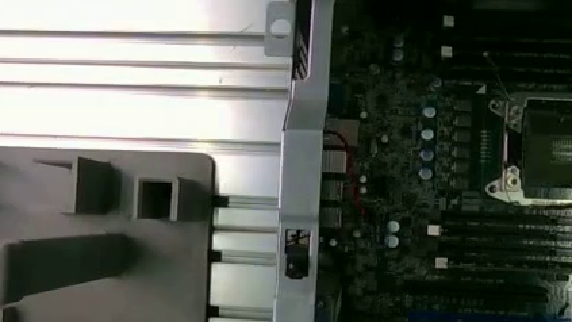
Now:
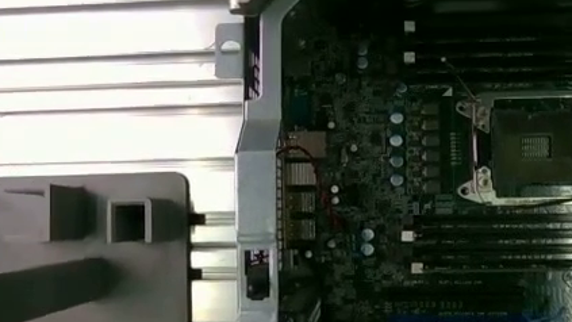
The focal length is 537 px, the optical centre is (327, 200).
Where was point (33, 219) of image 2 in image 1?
[56, 191]
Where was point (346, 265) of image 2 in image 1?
[369, 256]
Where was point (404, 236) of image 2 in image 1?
[431, 230]
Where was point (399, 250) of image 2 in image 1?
[424, 245]
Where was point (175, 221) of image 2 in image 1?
[199, 202]
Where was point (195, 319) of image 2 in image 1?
[212, 302]
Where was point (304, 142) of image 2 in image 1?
[341, 129]
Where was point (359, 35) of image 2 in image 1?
[395, 28]
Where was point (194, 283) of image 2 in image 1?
[213, 265]
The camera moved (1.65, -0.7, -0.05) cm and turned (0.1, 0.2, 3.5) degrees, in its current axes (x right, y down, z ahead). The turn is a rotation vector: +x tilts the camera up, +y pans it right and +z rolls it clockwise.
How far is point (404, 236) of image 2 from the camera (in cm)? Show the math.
Same point in image 1: (431, 230)
Lens distortion: small
Corrected for the turn = (431, 230) rotated by (-0.1, -0.2, -3.5) degrees = (431, 225)
Disparity in x = 431 - 404 = 27 px
Pixels from centre = 431 - 327 = 104 px
Depth = (focal length * move right - pixels from centre * move ahead) / disparity = (537 * 1.65 - 104 * (-0.05)) / 27 = (886.05 - (-5.2)) / 27 = 891.25 / 27 = 33.0 cm
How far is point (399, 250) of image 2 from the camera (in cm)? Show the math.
Same point in image 1: (424, 245)
Lens distortion: small
Corrected for the turn = (424, 245) rotated by (-0.1, -0.2, -3.5) degrees = (425, 240)
Disparity in x = 425 - 399 = 26 px
Pixels from centre = 425 - 327 = 98 px
Depth = (focal length * move right - pixels from centre * move ahead) / disparity = (537 * 1.65 - 98 * (-0.05)) / 26 = (886.05 - (-4.9)) / 26 = 890.95 / 26 = 34.3 cm
